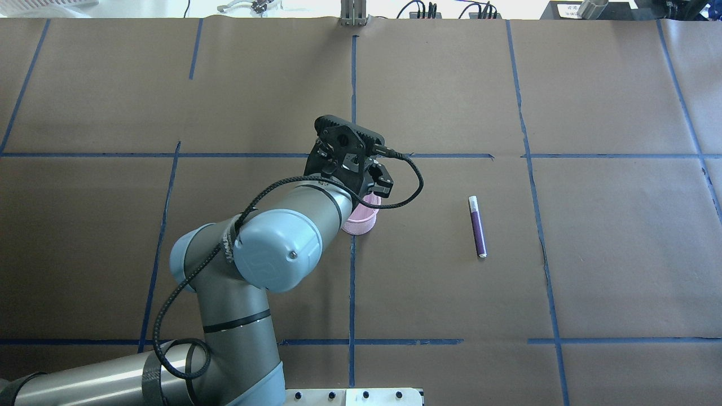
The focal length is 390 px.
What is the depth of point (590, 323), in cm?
77.5
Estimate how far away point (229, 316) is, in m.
0.422
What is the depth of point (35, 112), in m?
0.930
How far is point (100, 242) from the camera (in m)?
0.820
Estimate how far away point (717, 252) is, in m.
0.826
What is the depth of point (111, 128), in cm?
92.0
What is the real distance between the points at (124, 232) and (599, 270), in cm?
99.2
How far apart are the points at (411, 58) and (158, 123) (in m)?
0.632
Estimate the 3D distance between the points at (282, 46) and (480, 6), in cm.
57.9
